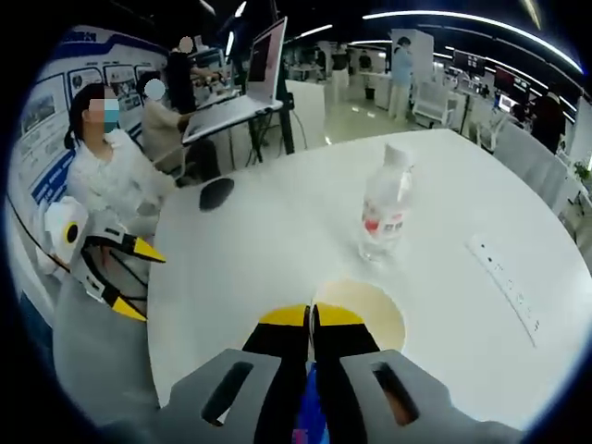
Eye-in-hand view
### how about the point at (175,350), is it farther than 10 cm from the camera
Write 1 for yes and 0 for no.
1

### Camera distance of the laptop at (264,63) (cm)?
42.3 cm

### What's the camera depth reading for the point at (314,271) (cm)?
27.4 cm

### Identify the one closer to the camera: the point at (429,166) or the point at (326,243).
the point at (326,243)

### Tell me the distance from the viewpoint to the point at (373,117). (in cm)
312.5 cm

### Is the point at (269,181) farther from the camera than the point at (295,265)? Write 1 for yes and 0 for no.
1

